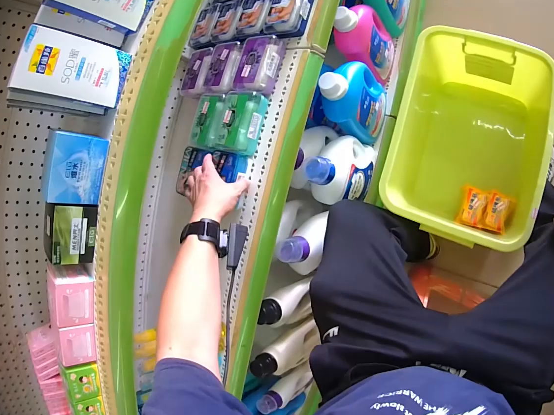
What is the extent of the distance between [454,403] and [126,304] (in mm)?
395

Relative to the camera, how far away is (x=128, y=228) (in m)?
0.303

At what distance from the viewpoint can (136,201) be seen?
0.301 m

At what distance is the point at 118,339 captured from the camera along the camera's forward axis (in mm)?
325

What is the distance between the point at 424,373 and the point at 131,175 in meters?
0.407

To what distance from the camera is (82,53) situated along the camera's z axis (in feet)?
0.851

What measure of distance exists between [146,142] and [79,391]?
0.395 meters

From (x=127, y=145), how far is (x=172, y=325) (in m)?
0.215

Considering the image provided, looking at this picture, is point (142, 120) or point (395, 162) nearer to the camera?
point (142, 120)

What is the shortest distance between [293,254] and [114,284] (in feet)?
1.321

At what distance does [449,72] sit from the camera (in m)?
0.743

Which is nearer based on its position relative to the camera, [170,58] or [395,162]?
[170,58]

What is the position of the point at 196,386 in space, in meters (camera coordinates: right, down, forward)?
(-0.082, 0.169, 0.246)

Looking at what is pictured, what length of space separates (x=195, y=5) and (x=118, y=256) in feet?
0.964

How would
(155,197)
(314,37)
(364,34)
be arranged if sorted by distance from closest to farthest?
(314,37) → (364,34) → (155,197)

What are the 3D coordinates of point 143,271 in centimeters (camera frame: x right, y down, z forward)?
(-35.9, 16.4, 73.8)

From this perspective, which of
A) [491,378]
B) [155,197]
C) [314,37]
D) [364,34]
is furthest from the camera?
[155,197]

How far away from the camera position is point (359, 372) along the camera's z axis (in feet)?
1.179

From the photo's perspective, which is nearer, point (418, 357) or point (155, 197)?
point (418, 357)

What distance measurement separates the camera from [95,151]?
30.7cm

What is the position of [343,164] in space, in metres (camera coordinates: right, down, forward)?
(0.147, -0.098, 0.665)

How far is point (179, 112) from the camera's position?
27.65 inches

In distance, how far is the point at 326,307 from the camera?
45.3cm
